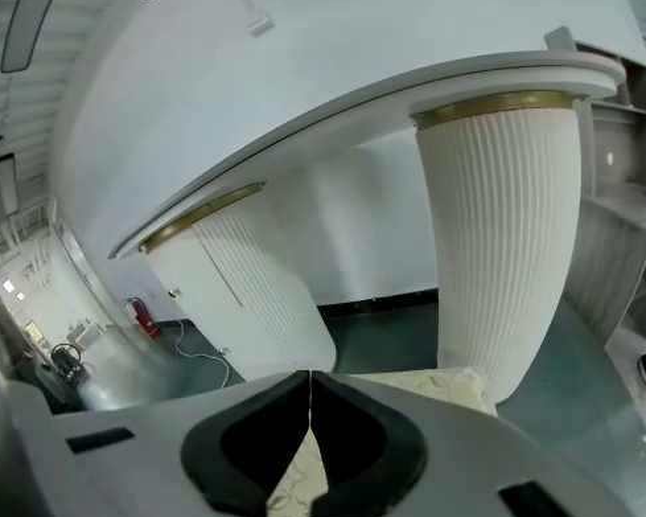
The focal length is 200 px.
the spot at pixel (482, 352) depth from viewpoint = 13.4 inches
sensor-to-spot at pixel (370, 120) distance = 8.7 inches
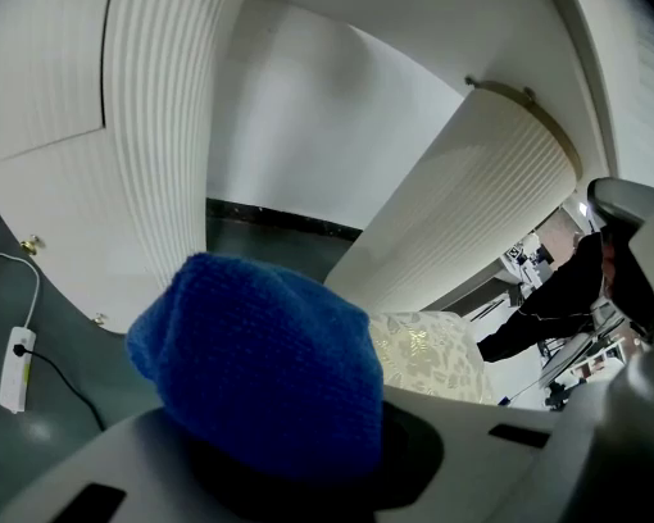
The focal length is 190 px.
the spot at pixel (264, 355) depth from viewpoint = 2.5 inches
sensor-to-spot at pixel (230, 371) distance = 2.3 inches
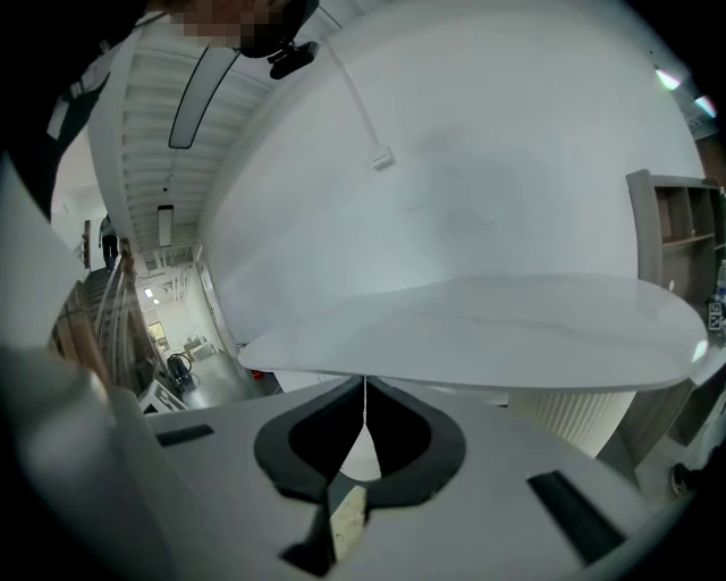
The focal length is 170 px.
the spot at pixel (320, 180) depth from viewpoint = 31.8 inches
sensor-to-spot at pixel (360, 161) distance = 26.9 inches
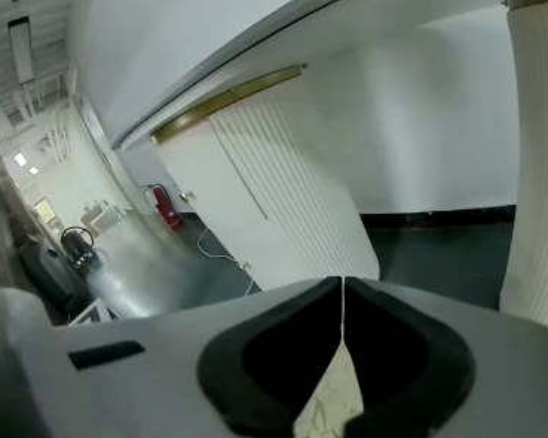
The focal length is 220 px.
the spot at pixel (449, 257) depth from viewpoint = 25.2 inches
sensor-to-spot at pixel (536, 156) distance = 5.8 inches
